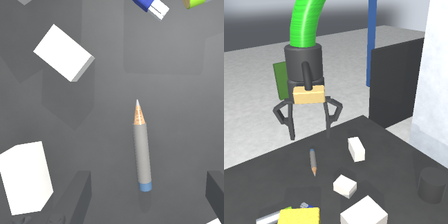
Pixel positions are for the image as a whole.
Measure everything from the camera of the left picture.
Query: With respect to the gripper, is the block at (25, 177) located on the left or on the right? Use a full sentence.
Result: With respect to the fingers, the block at (25, 177) is located on the left.
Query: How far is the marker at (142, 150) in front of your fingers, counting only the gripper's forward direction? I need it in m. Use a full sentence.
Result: The axial distance from the jaws to the marker at (142, 150) is 0.068 metres.
